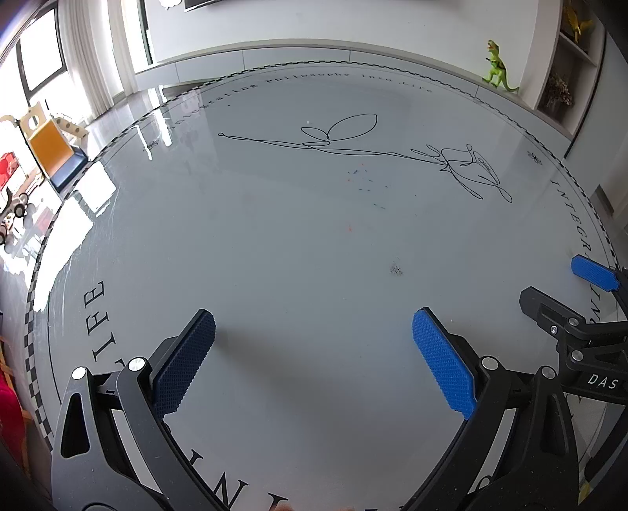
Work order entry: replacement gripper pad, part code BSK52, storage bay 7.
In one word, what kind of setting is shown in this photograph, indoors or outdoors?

Indoors

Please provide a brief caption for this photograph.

Blue-padded gripper over a glossy round table

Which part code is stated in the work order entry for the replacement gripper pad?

Part code BSK52

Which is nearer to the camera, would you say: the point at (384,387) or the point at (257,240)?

the point at (384,387)

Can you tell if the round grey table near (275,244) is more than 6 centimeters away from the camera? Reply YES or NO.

YES

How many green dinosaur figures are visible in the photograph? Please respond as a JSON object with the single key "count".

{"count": 1}

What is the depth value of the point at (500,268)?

13 centimeters

